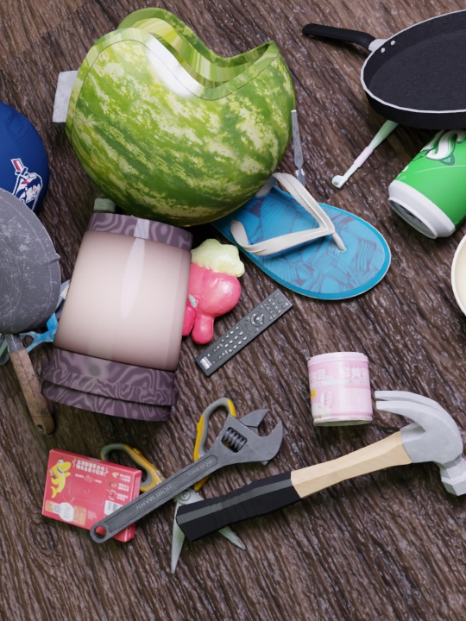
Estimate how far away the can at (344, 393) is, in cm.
89.5
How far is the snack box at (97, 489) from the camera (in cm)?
102.0
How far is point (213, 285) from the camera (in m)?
0.98
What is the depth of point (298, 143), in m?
0.92
